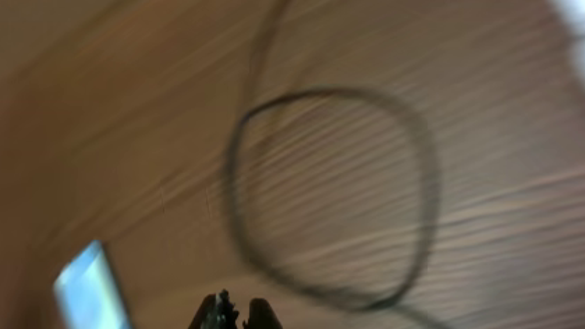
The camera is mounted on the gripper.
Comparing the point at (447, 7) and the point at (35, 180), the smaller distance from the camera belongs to the point at (447, 7).
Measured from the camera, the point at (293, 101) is 16.6 in away.
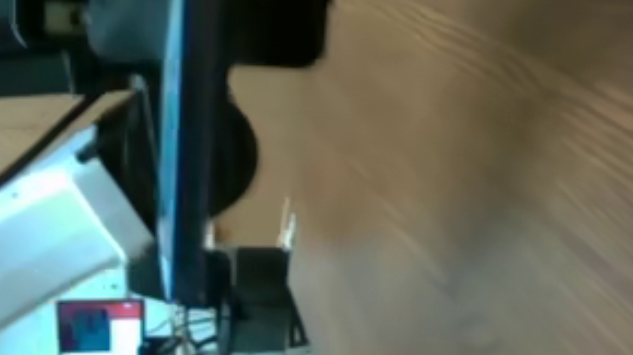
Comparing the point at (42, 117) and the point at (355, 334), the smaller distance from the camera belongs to the point at (355, 334).
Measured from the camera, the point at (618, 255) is 12.8 in away.
